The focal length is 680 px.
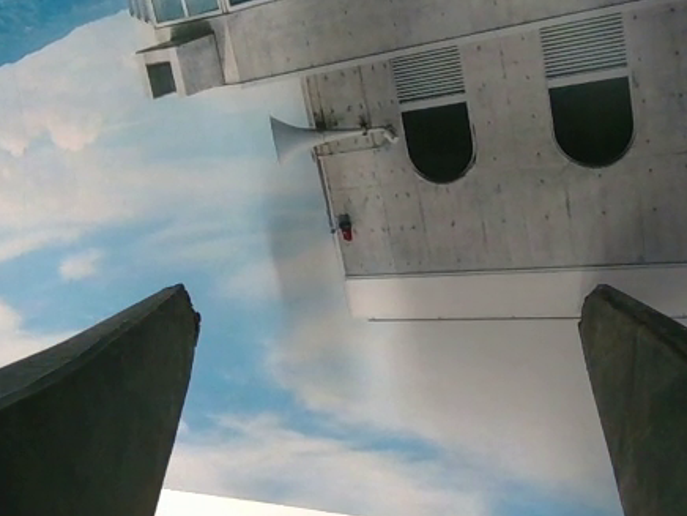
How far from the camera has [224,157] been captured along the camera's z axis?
18.8 centimetres

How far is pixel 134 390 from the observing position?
11.9 centimetres

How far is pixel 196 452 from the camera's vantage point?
0.23 metres

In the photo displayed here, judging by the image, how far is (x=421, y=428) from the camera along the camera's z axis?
0.18m

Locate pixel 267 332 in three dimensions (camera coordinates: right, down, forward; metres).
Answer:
(-0.022, 0.021, 0.200)

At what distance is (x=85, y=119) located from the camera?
209mm

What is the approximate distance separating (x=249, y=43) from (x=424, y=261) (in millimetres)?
71

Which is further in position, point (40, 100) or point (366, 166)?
point (40, 100)

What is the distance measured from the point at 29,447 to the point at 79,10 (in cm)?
15.0

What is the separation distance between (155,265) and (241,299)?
0.03m

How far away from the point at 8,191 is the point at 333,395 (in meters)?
0.13

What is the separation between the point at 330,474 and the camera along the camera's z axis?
20.4cm

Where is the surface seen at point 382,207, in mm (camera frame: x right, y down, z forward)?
(10, -13, 169)

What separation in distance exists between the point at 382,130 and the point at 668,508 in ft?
0.33

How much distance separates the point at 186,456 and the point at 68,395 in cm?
14.4

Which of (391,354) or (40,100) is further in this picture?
(40,100)

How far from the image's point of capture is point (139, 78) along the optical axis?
19.4cm

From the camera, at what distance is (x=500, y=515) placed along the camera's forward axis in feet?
0.59

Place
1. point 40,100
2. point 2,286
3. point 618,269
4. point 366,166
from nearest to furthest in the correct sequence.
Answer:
point 618,269 < point 366,166 < point 40,100 < point 2,286

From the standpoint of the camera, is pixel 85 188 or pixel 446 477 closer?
pixel 446 477

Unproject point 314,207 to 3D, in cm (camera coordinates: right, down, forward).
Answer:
(-0.7, -1.3, 17.9)

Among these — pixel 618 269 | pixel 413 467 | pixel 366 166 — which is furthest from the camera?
pixel 413 467

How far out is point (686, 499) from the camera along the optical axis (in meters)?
0.10
